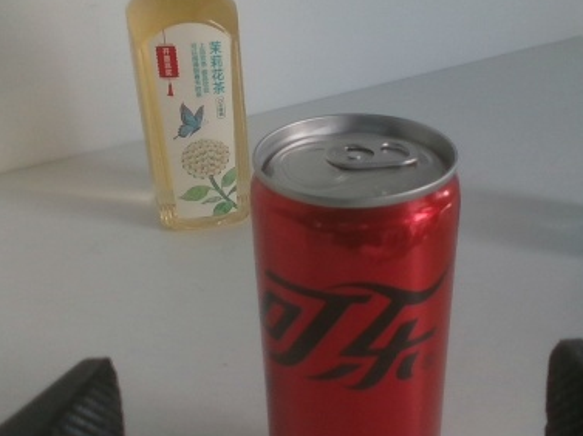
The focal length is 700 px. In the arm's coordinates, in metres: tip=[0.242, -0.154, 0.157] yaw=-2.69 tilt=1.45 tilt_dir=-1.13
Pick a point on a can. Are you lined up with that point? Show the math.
Can: at (356, 306)
Where the gripper would land if lowered vertically: below the image
Offset right in the image: about 0.007 m
Offset up in the image: about 0.053 m
Image right, in the arm's axes = (cos(yaw), sin(yaw)) = (cos(-2.69), sin(-2.69)) = (-0.900, -0.436)
Image up, in the arm's axes = (-sin(yaw), cos(yaw)) = (0.436, -0.900)
Move = offset right * image right + offset up * image up = 0.007 * (-0.900, -0.436) + 0.053 * (0.436, -0.900) = (0.017, -0.051) m
Goal = tip + move = (0.242, -0.154) + (0.017, -0.051) = (0.259, -0.205) m
Length of the move = sqrt(0.017^2 + (-0.051)^2) = 0.054 m
Lined up (within 0.02 m)? 0.054 >= 0.02, so no
